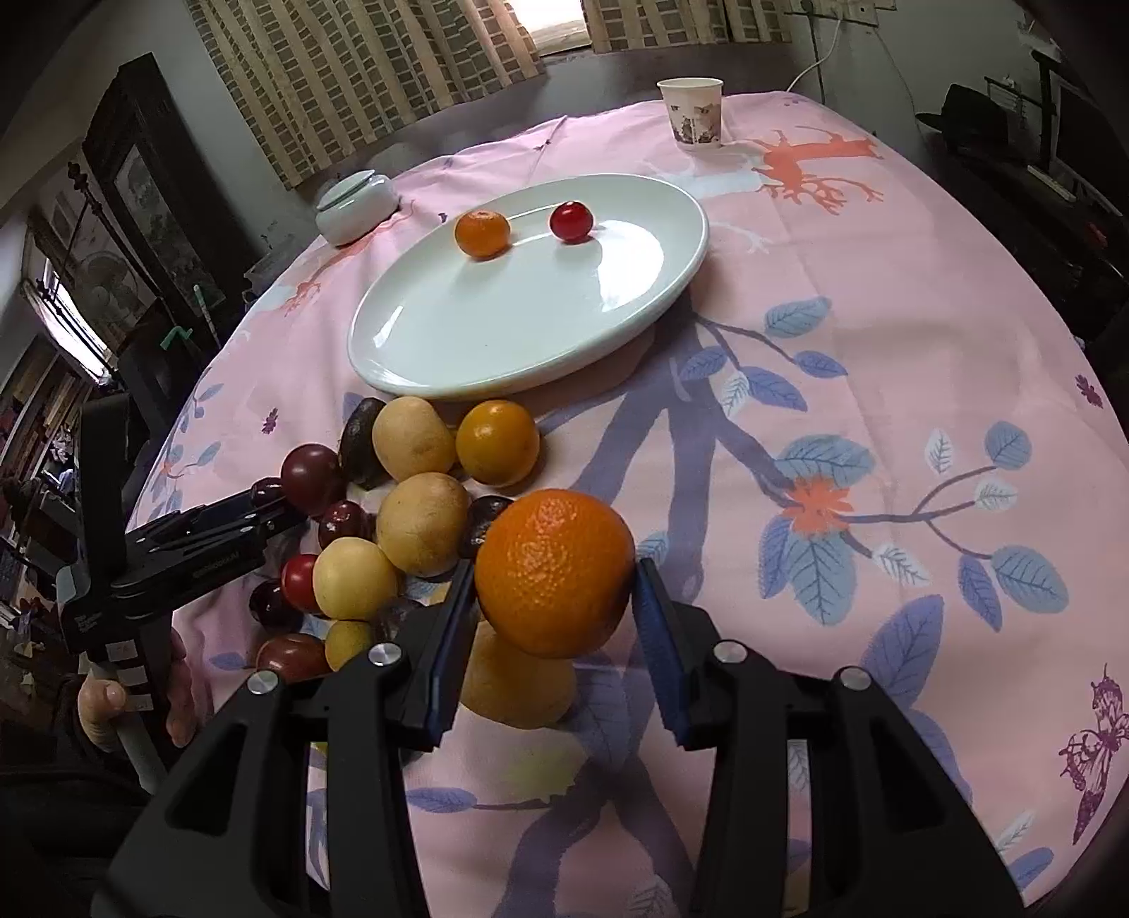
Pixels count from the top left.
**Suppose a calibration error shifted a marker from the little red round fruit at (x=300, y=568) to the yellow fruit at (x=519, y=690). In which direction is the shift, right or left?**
right

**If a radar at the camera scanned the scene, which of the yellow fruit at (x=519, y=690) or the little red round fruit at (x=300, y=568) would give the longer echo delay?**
the little red round fruit

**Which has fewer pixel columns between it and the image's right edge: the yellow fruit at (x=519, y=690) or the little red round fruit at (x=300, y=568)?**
the yellow fruit

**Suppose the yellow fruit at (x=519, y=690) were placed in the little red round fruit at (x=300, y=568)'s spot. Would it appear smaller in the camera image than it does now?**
yes

